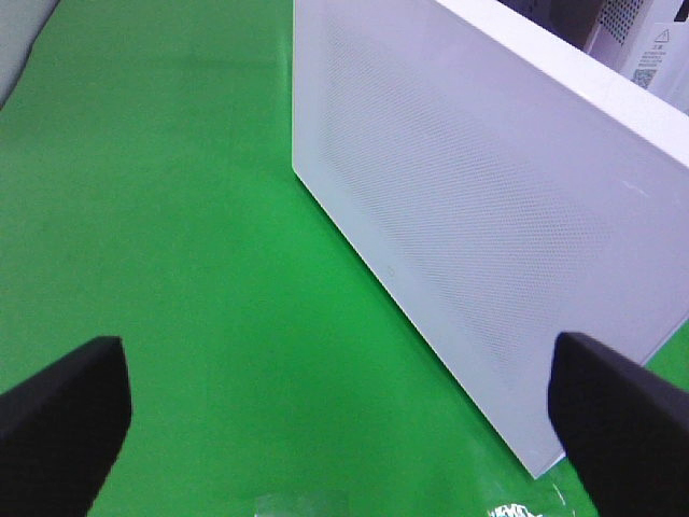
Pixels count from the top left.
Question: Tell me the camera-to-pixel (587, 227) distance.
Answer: 24.7 centimeters

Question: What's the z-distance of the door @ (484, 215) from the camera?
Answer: 30.6 centimeters

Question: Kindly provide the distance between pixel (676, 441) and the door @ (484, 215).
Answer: 23.1 centimeters

